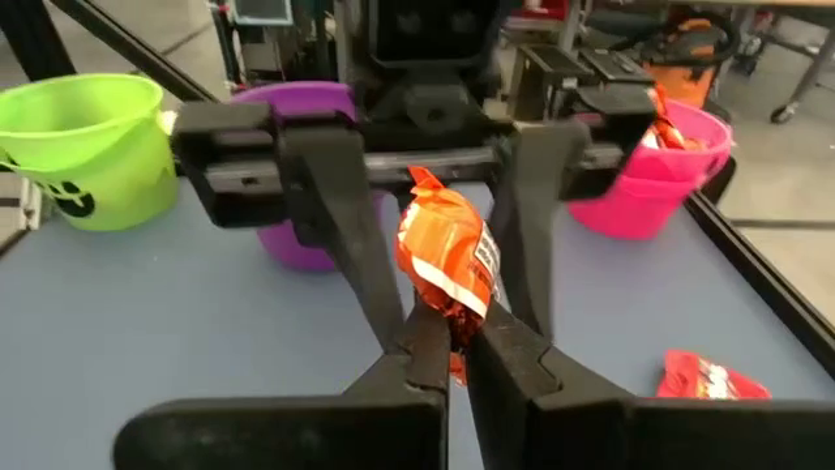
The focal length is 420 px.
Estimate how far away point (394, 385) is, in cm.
6.1
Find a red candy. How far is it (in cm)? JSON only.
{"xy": [697, 379], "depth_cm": 31.2}
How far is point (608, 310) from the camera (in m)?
0.38
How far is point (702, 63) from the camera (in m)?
2.39
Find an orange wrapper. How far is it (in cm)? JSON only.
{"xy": [448, 250], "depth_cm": 9.2}
